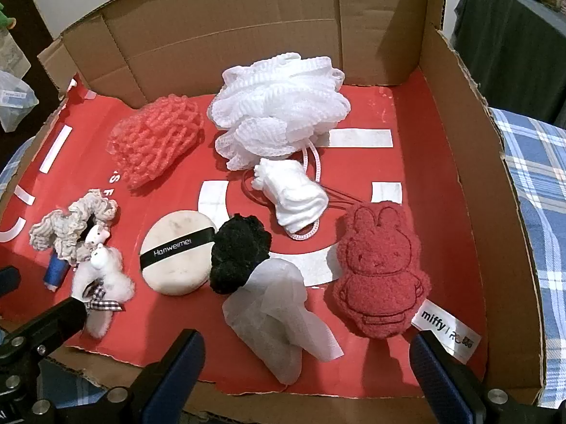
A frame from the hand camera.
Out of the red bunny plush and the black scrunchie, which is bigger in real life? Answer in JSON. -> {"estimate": "red bunny plush"}
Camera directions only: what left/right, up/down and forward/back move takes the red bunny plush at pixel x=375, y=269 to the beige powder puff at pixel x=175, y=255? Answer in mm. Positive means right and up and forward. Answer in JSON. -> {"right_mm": -109, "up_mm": 6, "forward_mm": 34}
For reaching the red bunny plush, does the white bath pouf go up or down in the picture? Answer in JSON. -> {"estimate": "down"}
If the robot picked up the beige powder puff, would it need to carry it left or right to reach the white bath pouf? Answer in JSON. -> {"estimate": "right"}
